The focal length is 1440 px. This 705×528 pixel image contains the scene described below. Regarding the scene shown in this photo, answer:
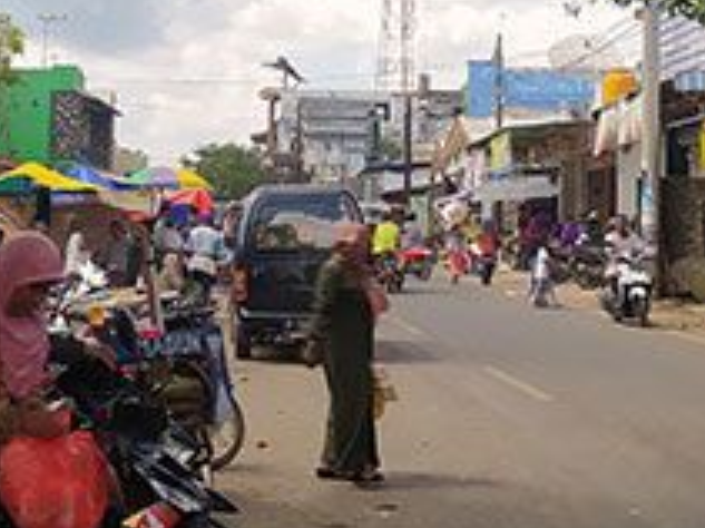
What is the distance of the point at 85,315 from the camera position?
37.2 ft

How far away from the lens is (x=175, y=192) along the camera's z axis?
28.3m

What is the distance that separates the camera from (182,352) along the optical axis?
974 centimetres

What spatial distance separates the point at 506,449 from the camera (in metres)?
10.8

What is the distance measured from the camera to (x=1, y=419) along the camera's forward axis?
4772 millimetres

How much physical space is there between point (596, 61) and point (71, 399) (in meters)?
67.3

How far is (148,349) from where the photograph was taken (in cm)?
965

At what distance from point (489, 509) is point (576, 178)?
121 ft

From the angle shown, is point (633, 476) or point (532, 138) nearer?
point (633, 476)

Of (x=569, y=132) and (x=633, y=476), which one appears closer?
(x=633, y=476)

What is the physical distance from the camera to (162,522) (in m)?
4.49

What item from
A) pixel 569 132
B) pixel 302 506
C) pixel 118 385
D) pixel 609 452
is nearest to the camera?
pixel 118 385

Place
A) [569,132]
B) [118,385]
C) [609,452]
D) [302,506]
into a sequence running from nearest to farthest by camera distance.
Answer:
[118,385], [302,506], [609,452], [569,132]

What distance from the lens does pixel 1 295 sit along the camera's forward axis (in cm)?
486

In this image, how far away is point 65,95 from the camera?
5725 cm

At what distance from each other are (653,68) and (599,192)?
16368mm

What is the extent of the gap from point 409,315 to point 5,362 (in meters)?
20.4

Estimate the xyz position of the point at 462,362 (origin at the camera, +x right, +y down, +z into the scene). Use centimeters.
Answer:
(126, 116, 1722)

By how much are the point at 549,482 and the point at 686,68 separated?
124 feet

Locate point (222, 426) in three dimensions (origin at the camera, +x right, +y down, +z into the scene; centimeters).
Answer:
(-90, 112, 988)

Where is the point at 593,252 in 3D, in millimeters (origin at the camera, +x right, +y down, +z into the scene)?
(5824, -260, 36769)

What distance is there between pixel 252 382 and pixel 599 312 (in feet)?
45.8

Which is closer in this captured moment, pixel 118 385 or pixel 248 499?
pixel 118 385
